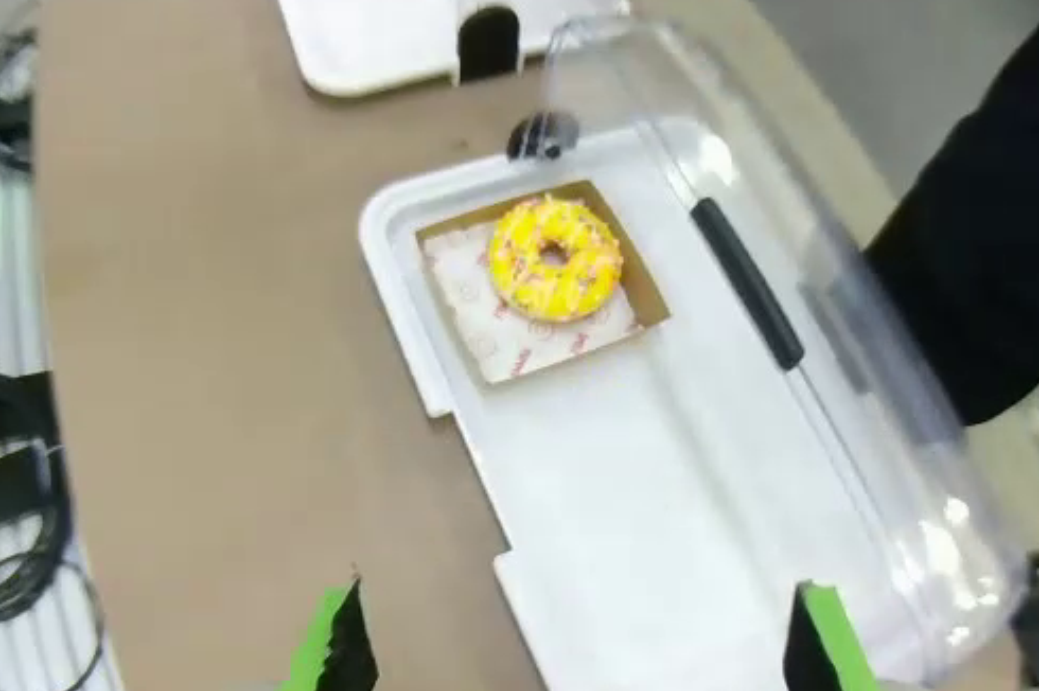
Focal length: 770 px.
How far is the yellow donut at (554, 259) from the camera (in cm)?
54.8
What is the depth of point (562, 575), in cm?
46.7
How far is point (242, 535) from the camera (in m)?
0.457
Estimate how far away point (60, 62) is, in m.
0.580
